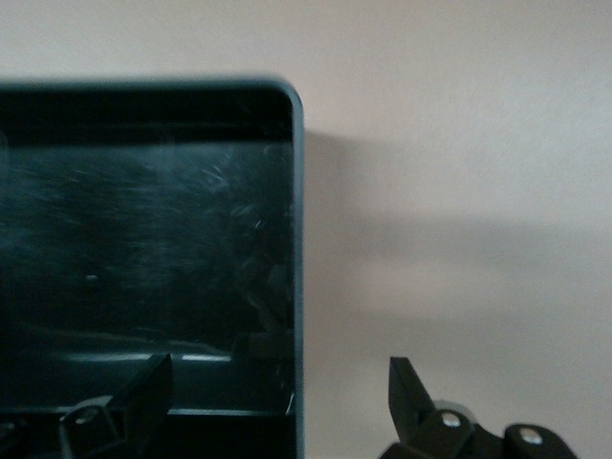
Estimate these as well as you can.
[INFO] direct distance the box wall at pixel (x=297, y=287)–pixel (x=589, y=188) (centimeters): 22
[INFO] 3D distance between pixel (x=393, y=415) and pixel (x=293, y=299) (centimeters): 14
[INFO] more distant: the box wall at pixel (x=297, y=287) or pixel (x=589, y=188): pixel (x=589, y=188)
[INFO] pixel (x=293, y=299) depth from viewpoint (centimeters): 27
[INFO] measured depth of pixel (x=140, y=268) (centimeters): 27
